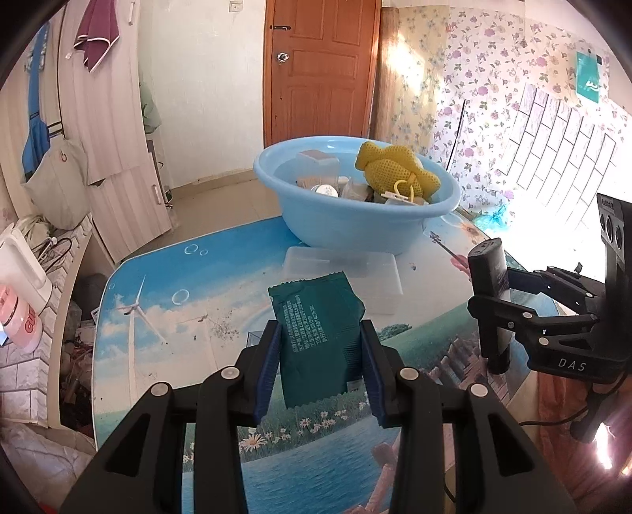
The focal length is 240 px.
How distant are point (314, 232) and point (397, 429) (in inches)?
7.93

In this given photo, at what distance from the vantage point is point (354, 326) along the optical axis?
11.7 centimetres

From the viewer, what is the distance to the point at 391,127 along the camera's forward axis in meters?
1.663

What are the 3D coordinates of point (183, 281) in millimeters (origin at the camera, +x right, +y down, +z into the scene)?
(-155, 19, 249)

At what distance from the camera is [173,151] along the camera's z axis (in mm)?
1238

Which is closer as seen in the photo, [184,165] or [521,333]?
[521,333]

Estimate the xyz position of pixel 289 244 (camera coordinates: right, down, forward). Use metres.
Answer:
(-0.035, -0.025, 0.301)

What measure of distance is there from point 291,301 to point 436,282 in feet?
0.661

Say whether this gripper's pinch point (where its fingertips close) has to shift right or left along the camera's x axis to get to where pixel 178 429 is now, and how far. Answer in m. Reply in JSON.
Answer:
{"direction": "left", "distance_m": 0.046}

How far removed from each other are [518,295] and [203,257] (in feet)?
1.386

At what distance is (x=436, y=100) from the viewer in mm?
1210

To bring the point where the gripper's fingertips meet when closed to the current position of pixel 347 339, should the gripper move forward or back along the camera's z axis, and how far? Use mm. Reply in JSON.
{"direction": "back", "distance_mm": 18}

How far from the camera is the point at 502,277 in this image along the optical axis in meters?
0.151

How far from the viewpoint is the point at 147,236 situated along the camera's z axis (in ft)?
3.040

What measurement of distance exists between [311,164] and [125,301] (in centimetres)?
28.6

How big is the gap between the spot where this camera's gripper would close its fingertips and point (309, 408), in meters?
0.079

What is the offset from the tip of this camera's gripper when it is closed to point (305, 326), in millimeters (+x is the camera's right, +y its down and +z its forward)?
(-6, -4, -11)

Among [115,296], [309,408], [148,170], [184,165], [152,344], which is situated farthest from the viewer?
[184,165]

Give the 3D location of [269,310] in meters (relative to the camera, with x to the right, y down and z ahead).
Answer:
(-0.046, 0.044, 0.228)

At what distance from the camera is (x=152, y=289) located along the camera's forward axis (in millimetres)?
237

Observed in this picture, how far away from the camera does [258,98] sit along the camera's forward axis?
1.281 m

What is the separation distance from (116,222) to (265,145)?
1.134m

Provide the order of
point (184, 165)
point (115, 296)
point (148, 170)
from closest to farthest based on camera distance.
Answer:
point (115, 296) < point (148, 170) < point (184, 165)

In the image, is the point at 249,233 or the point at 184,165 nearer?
the point at 249,233

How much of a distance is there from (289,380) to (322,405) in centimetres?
8.2

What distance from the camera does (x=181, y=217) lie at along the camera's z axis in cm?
129.8

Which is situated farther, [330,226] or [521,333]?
[330,226]
